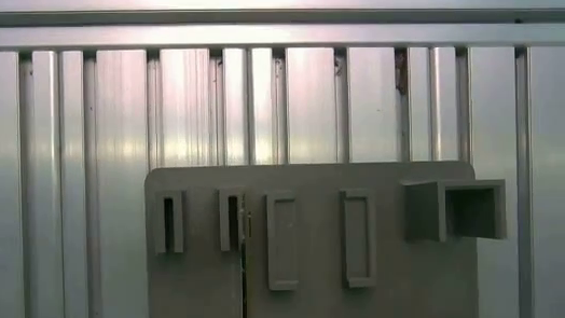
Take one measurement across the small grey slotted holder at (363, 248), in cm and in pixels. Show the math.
True span: about 20.5 cm
Opposite edges: (150, 308), (477, 300)
Span in the image = sqrt((477 - 150)^2 + (308 - 300)^2) = 327 px
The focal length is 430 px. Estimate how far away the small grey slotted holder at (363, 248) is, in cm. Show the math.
Distance = focal length * true span / span in the image = 430 * 20.5 / 327 = 27.0 cm
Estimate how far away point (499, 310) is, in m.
0.274
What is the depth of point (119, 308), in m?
0.267
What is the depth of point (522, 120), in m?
0.278
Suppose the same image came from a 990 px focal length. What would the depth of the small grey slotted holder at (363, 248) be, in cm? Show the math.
Distance = focal length * true span / span in the image = 990 * 20.5 / 327 = 62.1 cm
